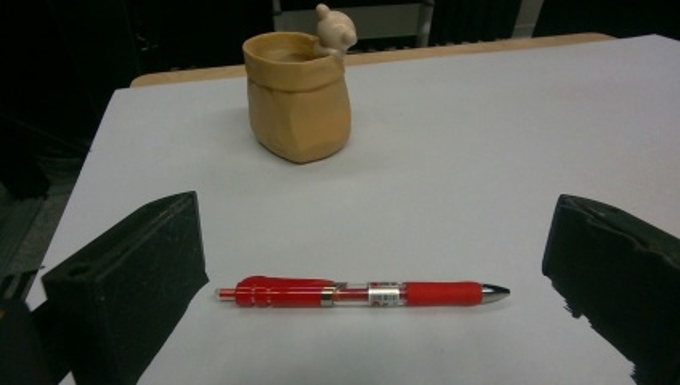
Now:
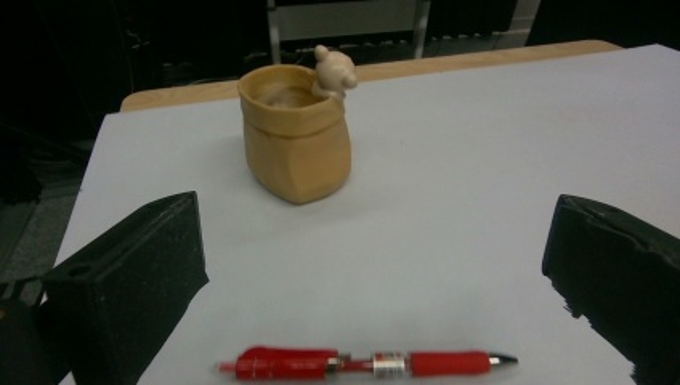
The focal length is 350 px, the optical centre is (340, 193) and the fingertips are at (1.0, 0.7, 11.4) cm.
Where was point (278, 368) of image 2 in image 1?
[276, 293]
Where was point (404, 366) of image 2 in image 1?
[399, 294]
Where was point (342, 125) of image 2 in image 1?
[342, 86]
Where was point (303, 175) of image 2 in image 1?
[305, 132]
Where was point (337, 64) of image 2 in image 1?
[337, 23]
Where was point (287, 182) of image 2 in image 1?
[289, 138]
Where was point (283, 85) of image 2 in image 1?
[286, 52]
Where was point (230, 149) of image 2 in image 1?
[235, 119]
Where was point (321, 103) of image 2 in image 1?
[321, 59]
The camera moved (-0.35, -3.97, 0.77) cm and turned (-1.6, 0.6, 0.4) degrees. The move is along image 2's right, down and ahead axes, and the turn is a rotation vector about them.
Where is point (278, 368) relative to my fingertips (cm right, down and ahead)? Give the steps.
Same point in image 1: (276, 293)
Lens distortion: small
With the camera's turn undone = (276, 293) rotated by (1.6, -0.6, -0.4) degrees = (273, 283)
Disparity in y = 283 - 368 = -85 px
Pixels from centre = 283 - 193 = 90 px
Depth = (focal length × move down - pixels from centre × move ahead) / disparity = (350 × (-3.97) - 90 × 0.77) / (-85) = (-1389.5 - 69.3) / (-85) = -1458.8 / (-85) = 17.2 cm
Right of the camera = (x - centre x) × depth / focal length = (278 - 340) × 17.2 / 350 = -3.0 cm
Down from the camera = (y - centre y) × depth / focal length = (368 - 193) × 17.2 / 350 = 8.6 cm
From the fingertips = (right, down, depth) - fingertips = (-3.0, 8.6, 17.2) - (1.0, 0.7, 11.4) = (-4.0, 7.9, 5.8) cm
If I closed now, would that point be between the fingertips? no
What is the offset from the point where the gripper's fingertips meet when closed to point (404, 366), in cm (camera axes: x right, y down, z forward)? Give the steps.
Same point in image 1: (399, 294)
Lens distortion: small
With the camera's turn undone = (399, 294) rotated by (1.6, -0.6, -0.4) degrees = (395, 283)
Disparity in y = 283 - 366 = -83 px
Pixels from centre = 283 - 193 = 90 px
Depth = (focal length × move down - pixels from centre × move ahead) / disparity = (350 × (-3.97) - 90 × 0.77) / (-83) = (-1389.5 - 69.3) / (-83) = -1458.8 / (-83) = 17.6 cm
Right of the camera = (x - centre x) × depth / focal length = (404 - 340) × 17.6 / 350 = 3.2 cm
Down from the camera = (y - centre y) × depth / focal length = (366 - 193) × 17.6 / 350 = 8.7 cm
From the fingertips = (right, down, depth) - fingertips = (3.2, 8.7, 17.6) - (1.0, 0.7, 11.4) = (2.2, 8.0, 6.2) cm
If I closed now, would that point be between the fingertips? no
